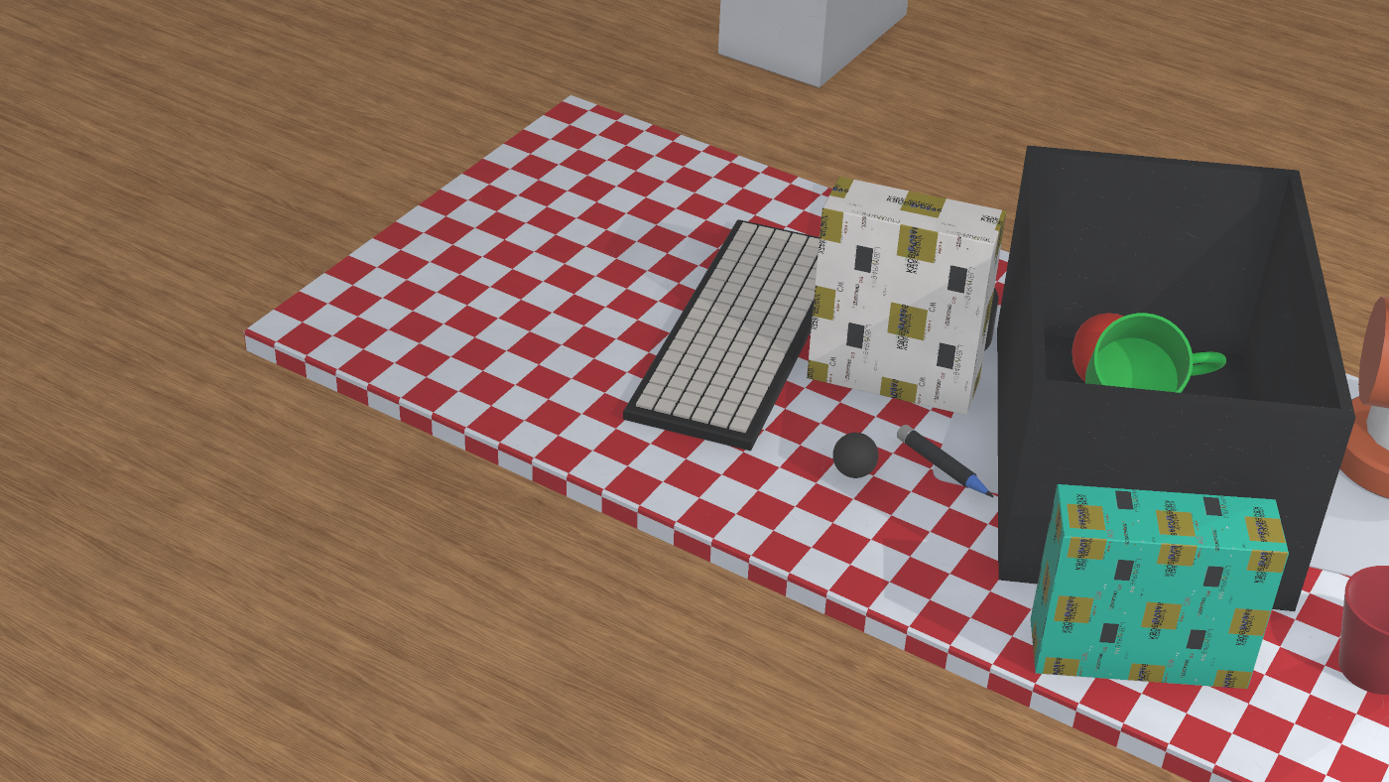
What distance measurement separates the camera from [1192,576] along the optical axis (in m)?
1.60

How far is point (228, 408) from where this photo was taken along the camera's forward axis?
9.576 ft

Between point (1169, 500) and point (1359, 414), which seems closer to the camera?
point (1169, 500)

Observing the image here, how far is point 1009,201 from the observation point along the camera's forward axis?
11.261ft

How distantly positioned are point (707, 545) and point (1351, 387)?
0.70 metres

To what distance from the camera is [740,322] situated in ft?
6.67

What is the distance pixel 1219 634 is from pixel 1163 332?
0.35 meters

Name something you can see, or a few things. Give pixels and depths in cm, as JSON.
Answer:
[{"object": "ball", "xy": [855, 455], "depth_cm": 184.6}, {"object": "marker", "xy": [941, 459], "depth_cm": 187.7}]

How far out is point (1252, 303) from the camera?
6.562 ft

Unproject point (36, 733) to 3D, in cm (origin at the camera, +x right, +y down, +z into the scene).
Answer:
(-79.9, 41.6, 242.0)

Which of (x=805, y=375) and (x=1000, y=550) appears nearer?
(x=1000, y=550)

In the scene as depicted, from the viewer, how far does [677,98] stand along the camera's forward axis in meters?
3.67

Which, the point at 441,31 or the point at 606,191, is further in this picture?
the point at 441,31

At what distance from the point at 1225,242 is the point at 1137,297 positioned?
10.5 centimetres

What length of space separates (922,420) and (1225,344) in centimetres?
34.1

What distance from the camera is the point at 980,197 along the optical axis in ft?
11.28

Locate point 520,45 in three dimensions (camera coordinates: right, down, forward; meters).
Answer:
(-0.332, -0.659, 3.801)

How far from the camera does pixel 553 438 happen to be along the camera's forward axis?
1.90 metres
